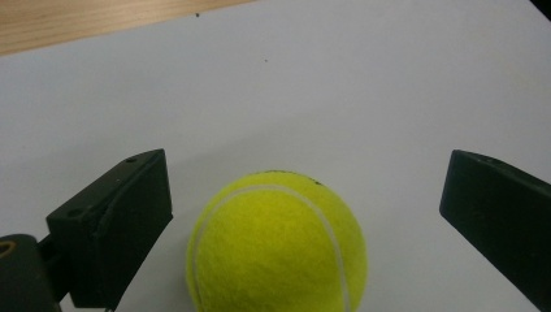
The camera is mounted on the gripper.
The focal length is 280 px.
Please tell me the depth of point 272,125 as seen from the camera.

approx. 6.9 in

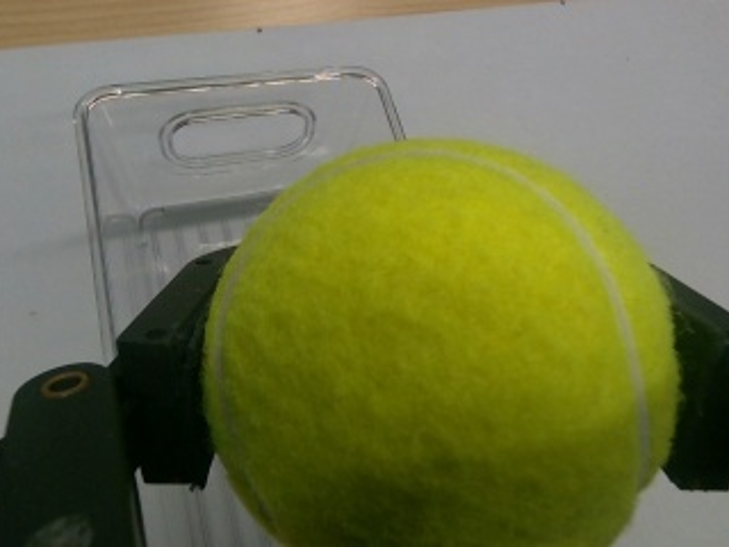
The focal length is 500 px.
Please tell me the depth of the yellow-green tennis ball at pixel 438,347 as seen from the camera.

approx. 2.2 in

